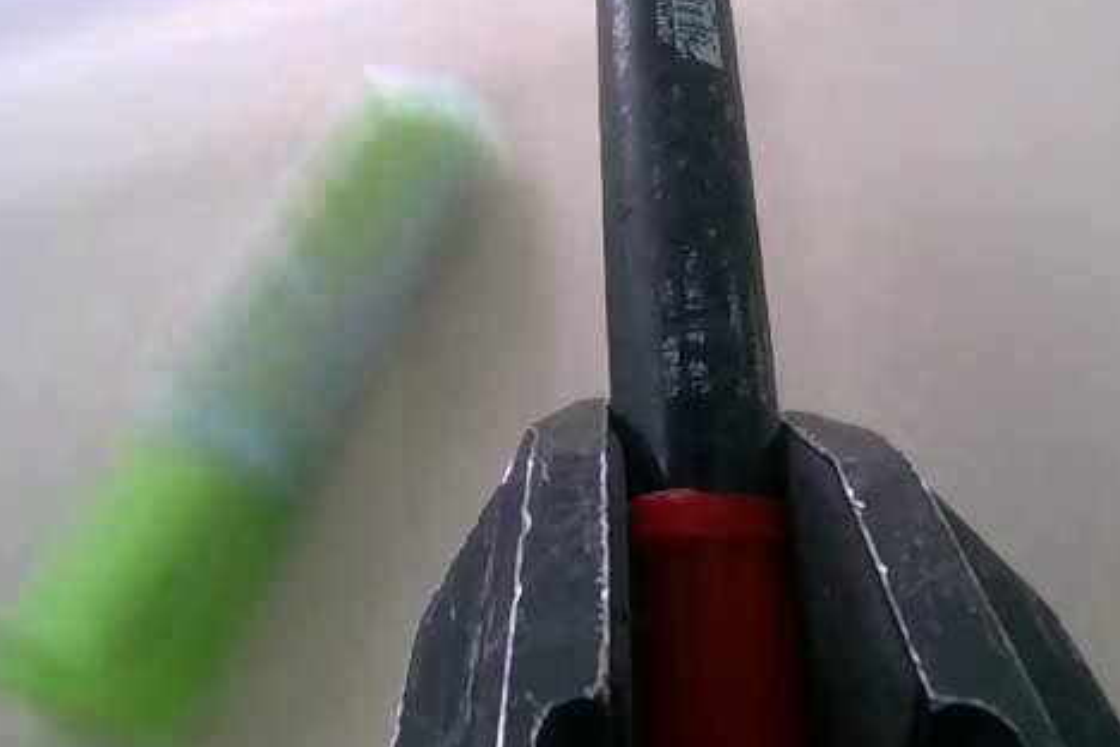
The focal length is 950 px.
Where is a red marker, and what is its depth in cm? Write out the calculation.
Location: (690, 235)
Opposite edges: (612, 391), (771, 374)
Apparent size = sqrt((771 - 612)^2 + (391 - 374)^2) = 160 px
Real size ≈ 1.6 cm
Distance from the camera = focal length * real size / apparent size = 950 * 1.6 / 160 = 9.5 cm
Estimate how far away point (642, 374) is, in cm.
9.2
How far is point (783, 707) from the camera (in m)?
0.08
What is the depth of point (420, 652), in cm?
6.4
